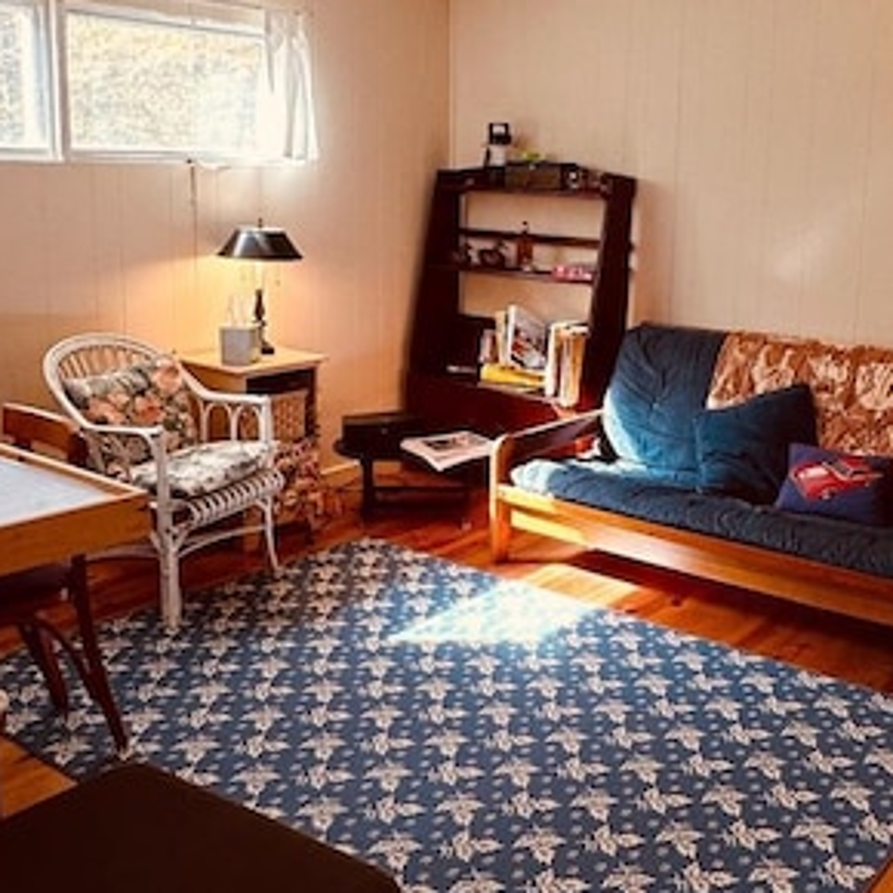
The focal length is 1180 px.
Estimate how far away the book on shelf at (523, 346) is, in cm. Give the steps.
Edge pixels: (519, 303), (519, 374)
Physical span ≈ 32.9 cm
Apparent span = 374 - 303 = 71 px
Depth = focal length · physical span / apparent span = 1180 · 32.9 / 71 = 546.8 cm
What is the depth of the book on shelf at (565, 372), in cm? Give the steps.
Edge pixels: (569, 321), (561, 412)
Physical span ≈ 40.2 cm
Apparent span = √((569 - 561)² + (412 - 321)²) = 91 px
Depth = focal length · physical span / apparent span = 1180 · 40.2 / 91 = 521.3 cm
